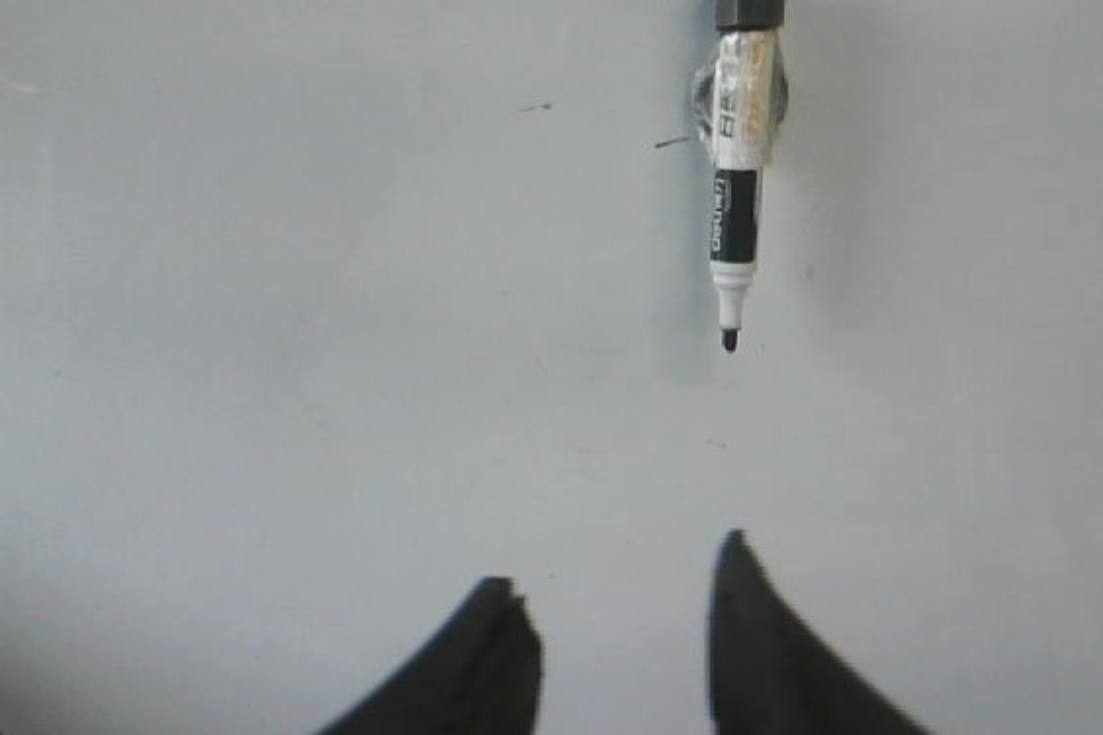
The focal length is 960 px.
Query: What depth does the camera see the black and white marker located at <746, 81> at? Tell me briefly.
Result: Its depth is about 27.4 centimeters.
